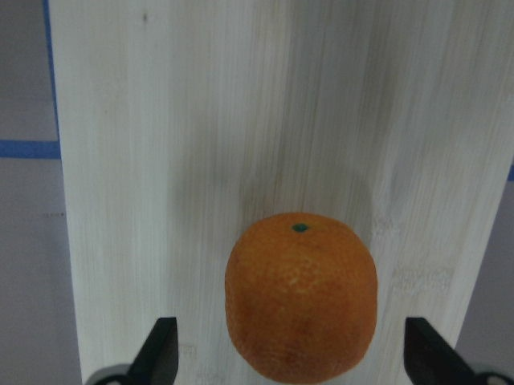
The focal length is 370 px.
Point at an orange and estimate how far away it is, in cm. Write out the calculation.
Position in the image: (300, 274)
Opposite edges: (226, 298), (376, 298)
Apparent size = 376 - 226 = 150 px
True size ≈ 6.6 cm
Depth = focal length * true size / apparent size = 370 * 6.6 / 150 = 16.3 cm
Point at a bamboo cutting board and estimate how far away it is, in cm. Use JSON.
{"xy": [213, 116], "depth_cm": 18.5}
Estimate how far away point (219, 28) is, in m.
0.173
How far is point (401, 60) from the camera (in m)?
0.182
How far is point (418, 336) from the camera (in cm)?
13.3
